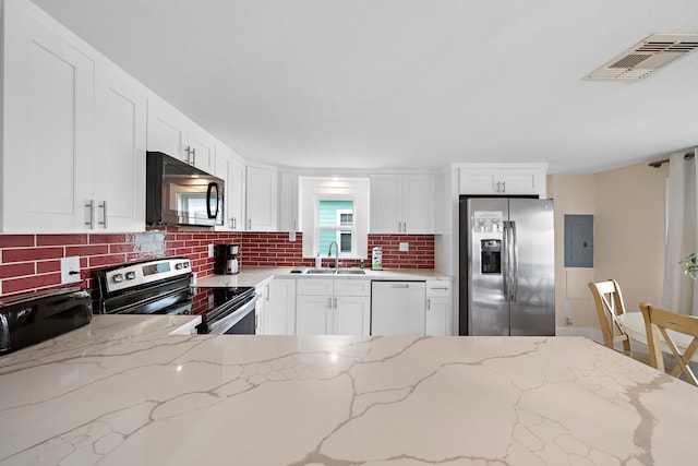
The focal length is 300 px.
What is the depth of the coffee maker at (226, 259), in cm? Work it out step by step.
Edges: (226, 244), (226, 274)
Actual size ≈ 32.6 cm
Size in the image = 274 - 244 = 30 px
Depth = focal length · actual size / size in the image = 300 · 32.6 / 30 = 326.0 cm
